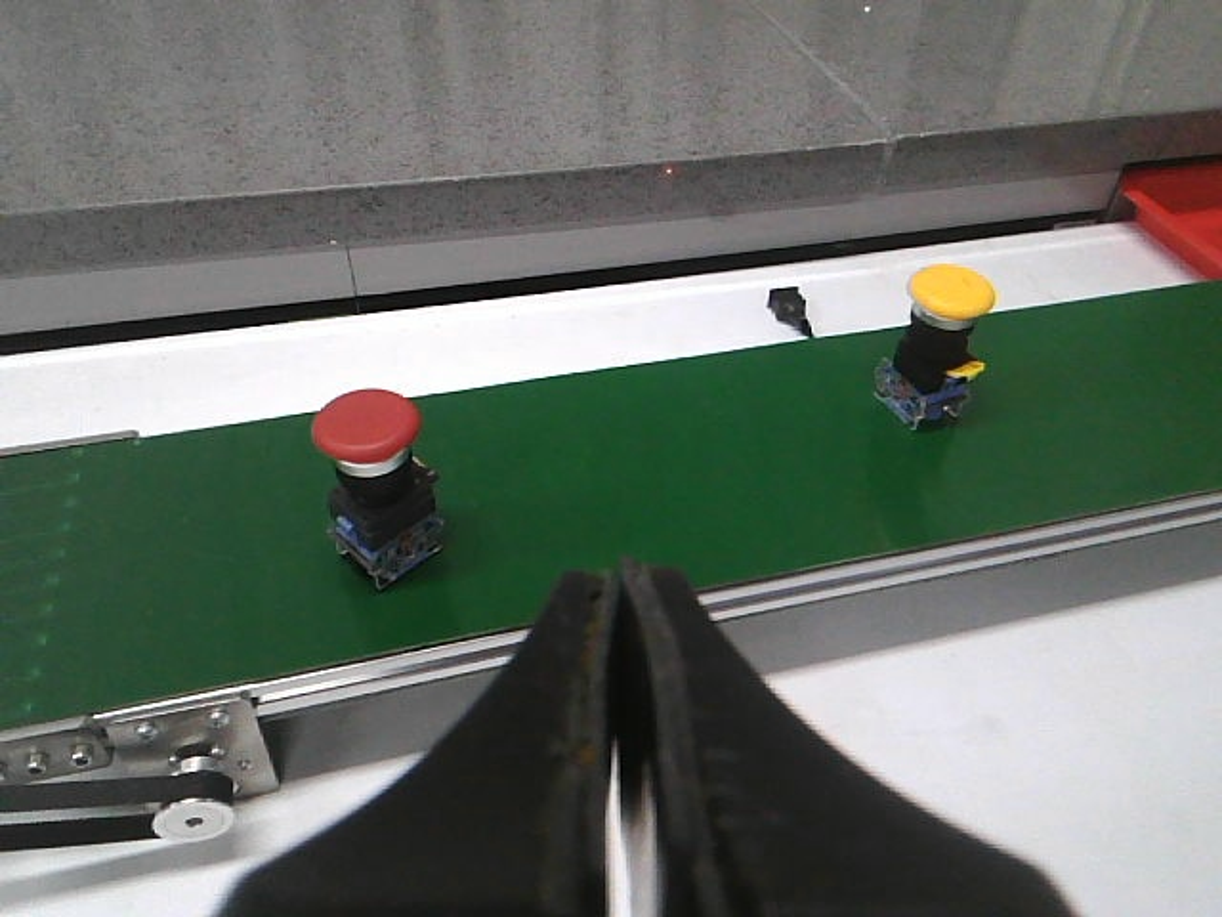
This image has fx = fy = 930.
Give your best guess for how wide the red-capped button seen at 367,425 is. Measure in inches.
1.5 in
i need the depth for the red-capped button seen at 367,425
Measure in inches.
13.5 in
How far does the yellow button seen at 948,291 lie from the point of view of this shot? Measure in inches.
16.1 in
